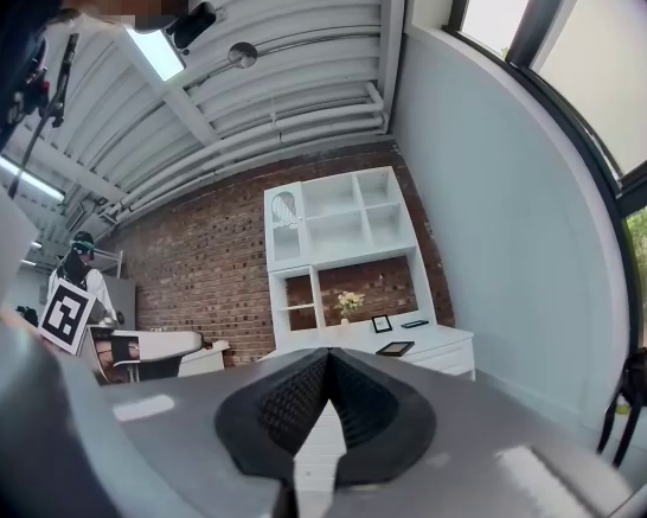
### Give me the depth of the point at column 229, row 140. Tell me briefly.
4.5 feet from the camera.

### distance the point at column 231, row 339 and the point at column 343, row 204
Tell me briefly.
4.9 feet

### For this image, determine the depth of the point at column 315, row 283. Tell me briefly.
3.8 feet.

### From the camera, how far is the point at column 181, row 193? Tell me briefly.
Looks like 6.2 feet.

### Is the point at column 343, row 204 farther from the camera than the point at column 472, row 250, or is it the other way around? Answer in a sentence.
The farther one is the point at column 343, row 204.

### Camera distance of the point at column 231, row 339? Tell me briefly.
Somewhere near 4.6 feet.

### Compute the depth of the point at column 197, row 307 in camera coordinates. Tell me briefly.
Looks like 5.0 feet.

